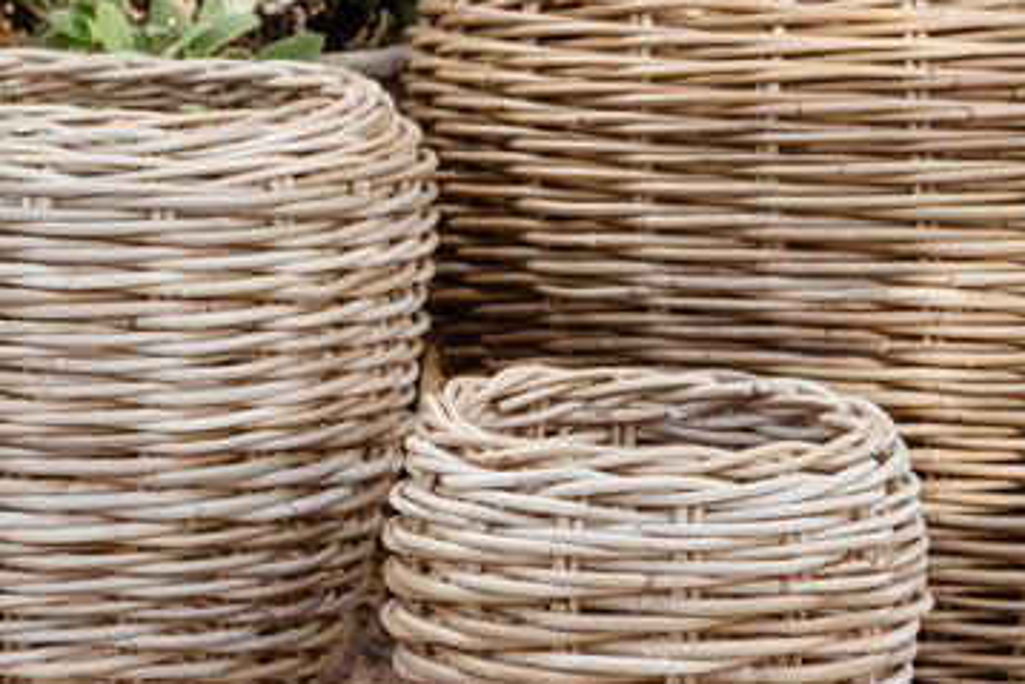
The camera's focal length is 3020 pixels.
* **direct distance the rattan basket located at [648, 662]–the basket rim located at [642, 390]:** 0.28 metres
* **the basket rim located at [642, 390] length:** 0.32 metres
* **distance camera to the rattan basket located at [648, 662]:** 1.88 metres
